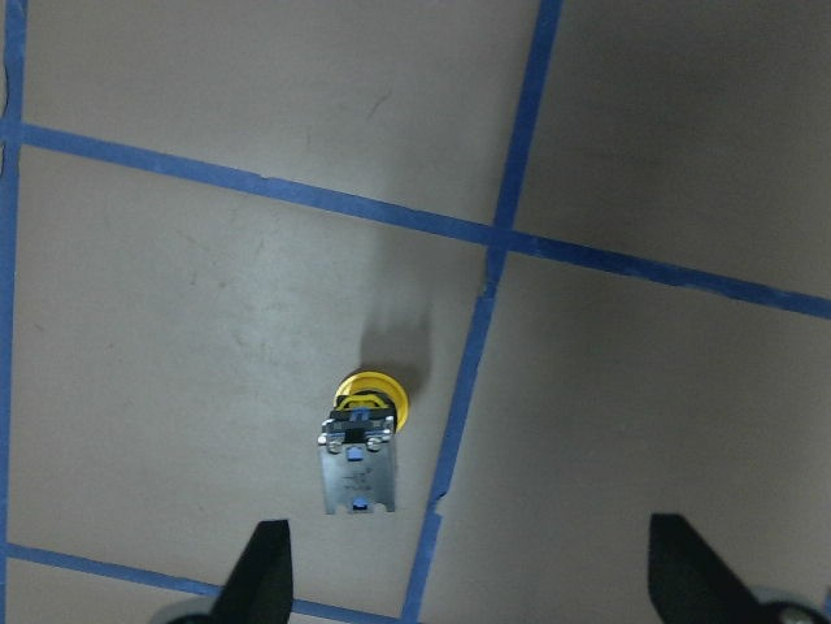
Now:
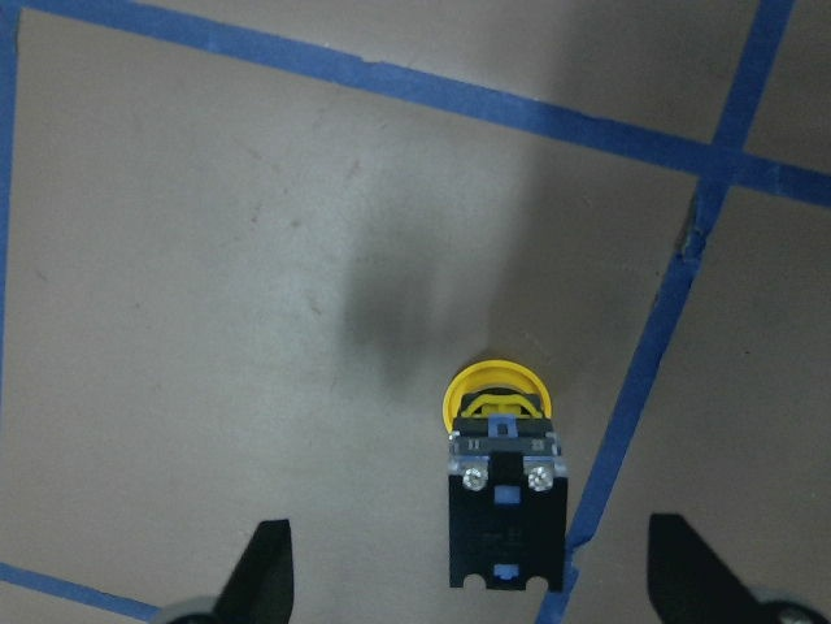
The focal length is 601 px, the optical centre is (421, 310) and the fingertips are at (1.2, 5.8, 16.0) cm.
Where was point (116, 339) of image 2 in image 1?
[96, 371]
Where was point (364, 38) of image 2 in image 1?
[260, 163]
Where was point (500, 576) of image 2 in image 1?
[356, 505]
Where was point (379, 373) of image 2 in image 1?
[289, 385]
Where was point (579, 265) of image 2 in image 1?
[418, 306]
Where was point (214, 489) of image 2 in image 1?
[176, 475]
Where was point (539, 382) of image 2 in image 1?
[398, 386]
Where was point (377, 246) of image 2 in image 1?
[280, 298]
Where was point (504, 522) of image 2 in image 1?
[355, 471]
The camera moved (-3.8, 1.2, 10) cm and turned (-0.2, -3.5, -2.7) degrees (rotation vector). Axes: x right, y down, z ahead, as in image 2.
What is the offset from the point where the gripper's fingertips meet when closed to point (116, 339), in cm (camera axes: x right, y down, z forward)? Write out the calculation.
Same point in image 1: (96, 371)
Lens distortion: small, but the parallax is too slight for a reliable depth
Depth by eye ~ 22.9 cm
Right of the camera = (x - centre x) * depth / focal length = (116 - 421) * 22.9 / 601 = -11.6 cm
Down from the camera = (y - centre y) * depth / focal length = (339 - 310) * 22.9 / 601 = 1.1 cm
Offset = (right, down, depth) - fingertips = (-11.6, 1.1, 22.9) - (1.2, 5.8, 16.0) = (-12.8, -4.7, 6.9) cm
Would the fingertips close on that exact spot? no
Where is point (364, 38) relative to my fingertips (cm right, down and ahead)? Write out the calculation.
Same point in image 1: (260, 163)
Lens distortion: small
Corrected for the turn = (260, 163) rotated by (0.2, 3.5, 2.7) degrees = (306, 156)
Parallax in y = 156 - 38 = 118 px
Pixels from centre = 156 - 310 = -154 px
Depth = (focal length * move down - pixels from centre * move ahead) / parallax = (601 * 1.2 - (-154) * 10) / 118 = (721.2 - (-1540)) / 118 = 2261.2 / 118 = 19.2 cm
Right of the camera = (x - centre x) * depth / focal length = (364 - 421) * 19.2 / 601 = -1.8 cm
Down from the camera = (y - centre y) * depth / focal length = (38 - 310) * 19.2 / 601 = -8.7 cm
Offset = (right, down, depth) - fingertips = (-1.8, -8.7, 19.2) - (1.2, 5.8, 16.0) = (-3.0, -14.5, 3.2) cm
Would the fingertips close on that exact spot? no
